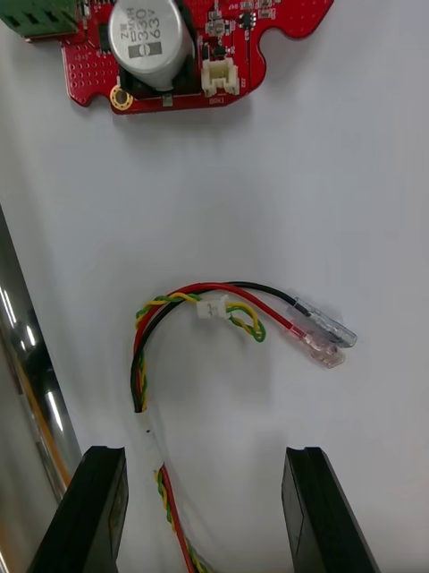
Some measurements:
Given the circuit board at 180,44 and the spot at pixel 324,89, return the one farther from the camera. the spot at pixel 324,89
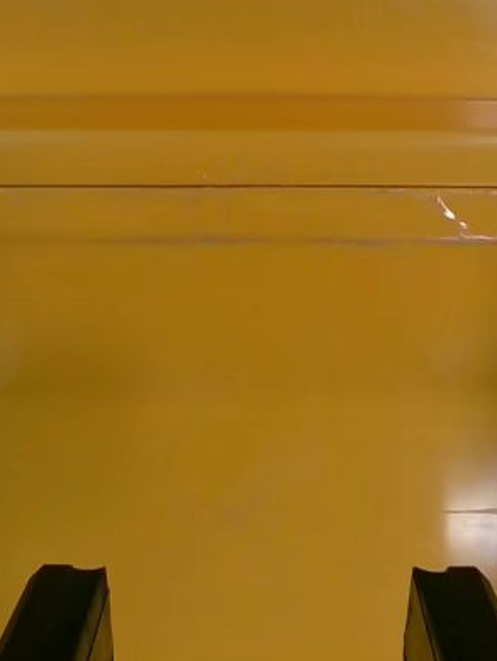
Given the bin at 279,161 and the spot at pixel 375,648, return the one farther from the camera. the spot at pixel 375,648
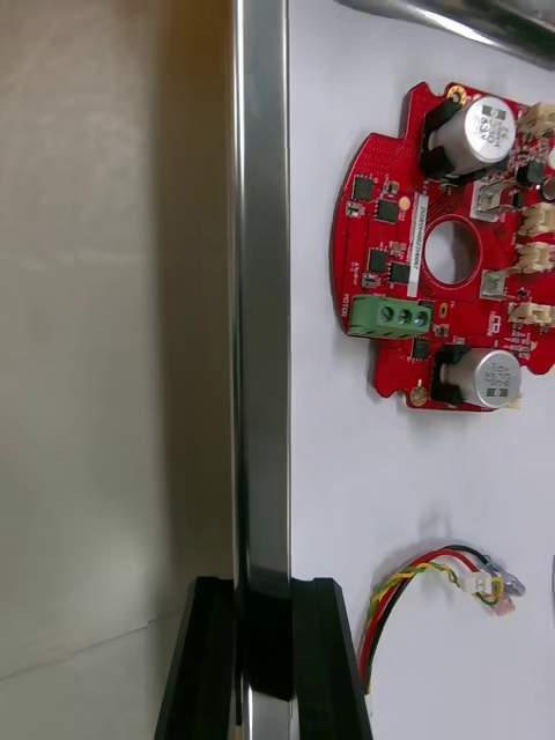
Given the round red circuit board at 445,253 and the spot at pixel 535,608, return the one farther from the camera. the spot at pixel 535,608
